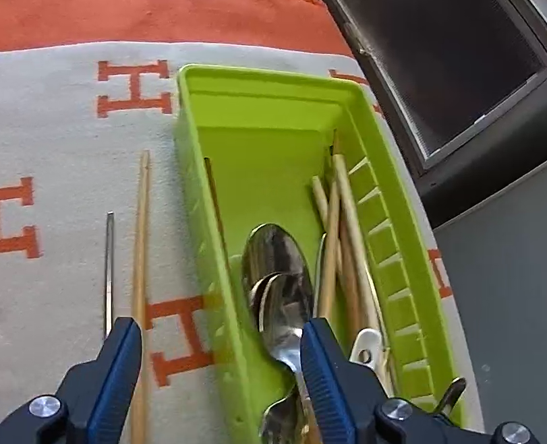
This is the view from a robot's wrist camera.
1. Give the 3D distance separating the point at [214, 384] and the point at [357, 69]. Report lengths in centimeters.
around 27.2 cm
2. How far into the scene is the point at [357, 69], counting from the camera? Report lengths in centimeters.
around 33.2 cm
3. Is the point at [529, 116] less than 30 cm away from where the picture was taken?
no
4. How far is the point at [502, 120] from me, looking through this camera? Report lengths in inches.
around 21.1 in
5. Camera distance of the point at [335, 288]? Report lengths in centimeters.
around 23.3 cm
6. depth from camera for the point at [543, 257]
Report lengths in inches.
around 20.1 in
